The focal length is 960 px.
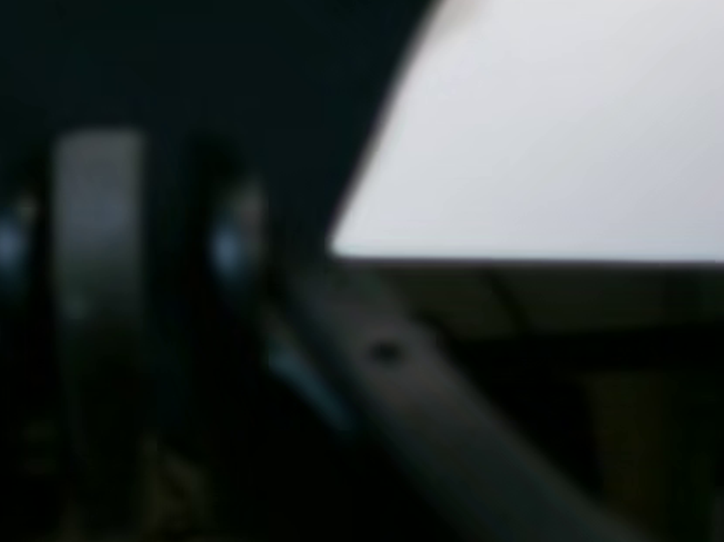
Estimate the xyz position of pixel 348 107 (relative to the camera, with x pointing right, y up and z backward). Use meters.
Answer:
(-0.004, 0.034, -0.202)

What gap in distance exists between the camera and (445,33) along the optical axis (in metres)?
0.216

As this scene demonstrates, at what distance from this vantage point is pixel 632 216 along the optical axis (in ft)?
0.759

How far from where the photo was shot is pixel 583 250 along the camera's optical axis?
0.225 metres

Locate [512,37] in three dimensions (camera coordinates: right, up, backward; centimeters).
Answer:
(3.1, 5.2, -22.3)

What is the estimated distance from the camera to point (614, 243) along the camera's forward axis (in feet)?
0.749

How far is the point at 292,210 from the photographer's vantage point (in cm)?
19.4

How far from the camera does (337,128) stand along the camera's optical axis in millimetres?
201

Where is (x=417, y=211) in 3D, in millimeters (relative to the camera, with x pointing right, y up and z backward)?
(10, 12, -208)

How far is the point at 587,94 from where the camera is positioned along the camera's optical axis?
0.756 feet

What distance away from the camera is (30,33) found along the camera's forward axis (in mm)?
177

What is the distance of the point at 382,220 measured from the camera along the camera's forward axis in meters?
0.204
